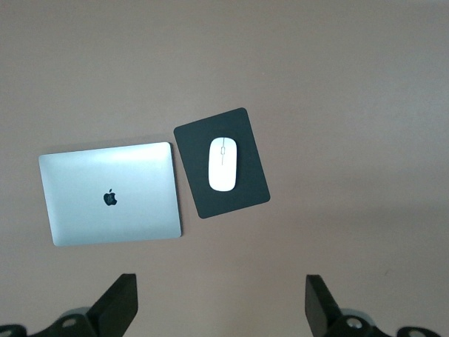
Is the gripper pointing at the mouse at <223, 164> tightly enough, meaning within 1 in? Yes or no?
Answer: No
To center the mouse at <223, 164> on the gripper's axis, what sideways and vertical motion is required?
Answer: Left by 2.4 cm / up by 5.9 cm
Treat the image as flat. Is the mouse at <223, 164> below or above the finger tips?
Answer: Above
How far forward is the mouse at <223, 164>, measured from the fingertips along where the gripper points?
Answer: 44.2 cm
